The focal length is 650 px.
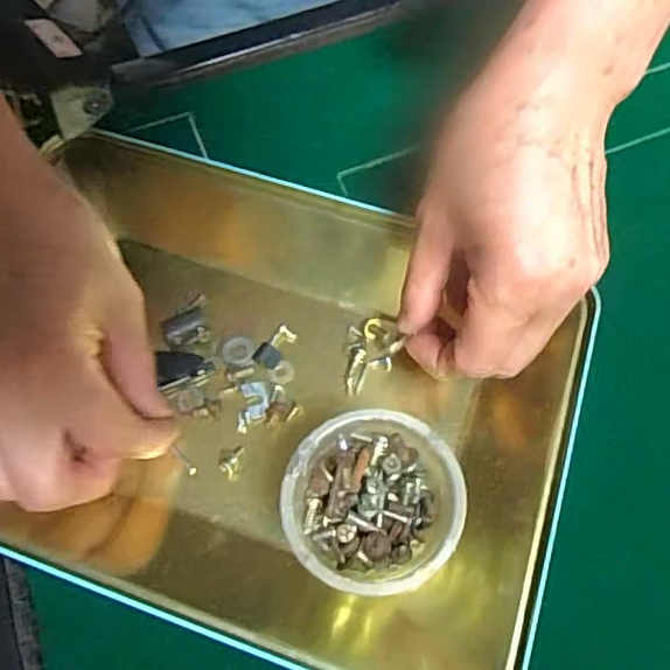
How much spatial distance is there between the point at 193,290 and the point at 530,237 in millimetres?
185

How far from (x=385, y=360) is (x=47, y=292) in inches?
6.37

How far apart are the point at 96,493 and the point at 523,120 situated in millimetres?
232

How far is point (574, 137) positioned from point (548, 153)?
1.6 cm

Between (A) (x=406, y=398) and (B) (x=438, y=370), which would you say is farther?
(A) (x=406, y=398)

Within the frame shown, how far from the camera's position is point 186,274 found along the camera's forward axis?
0.353 meters

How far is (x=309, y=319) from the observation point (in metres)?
0.345

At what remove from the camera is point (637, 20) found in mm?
244

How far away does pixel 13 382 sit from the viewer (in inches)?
9.49

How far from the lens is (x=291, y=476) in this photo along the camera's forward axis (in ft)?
0.795

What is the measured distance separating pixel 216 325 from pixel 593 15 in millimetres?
219

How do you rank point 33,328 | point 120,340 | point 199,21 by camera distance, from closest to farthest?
point 33,328 → point 120,340 → point 199,21

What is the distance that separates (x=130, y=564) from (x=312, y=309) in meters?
0.156

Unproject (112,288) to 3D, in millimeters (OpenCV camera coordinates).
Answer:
(-93, -19, 273)

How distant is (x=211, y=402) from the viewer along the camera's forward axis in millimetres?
318

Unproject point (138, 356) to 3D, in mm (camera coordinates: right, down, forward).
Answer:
(-86, 9, 287)

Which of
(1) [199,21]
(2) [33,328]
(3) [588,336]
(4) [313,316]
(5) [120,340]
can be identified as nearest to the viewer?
(2) [33,328]

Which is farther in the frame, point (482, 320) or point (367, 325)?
point (367, 325)

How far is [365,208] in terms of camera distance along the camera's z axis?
339mm

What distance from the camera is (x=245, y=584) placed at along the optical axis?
0.308 metres

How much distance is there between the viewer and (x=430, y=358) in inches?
11.31

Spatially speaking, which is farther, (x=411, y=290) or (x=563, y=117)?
(x=411, y=290)

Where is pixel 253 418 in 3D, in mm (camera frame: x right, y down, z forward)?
(-40, 41, 320)
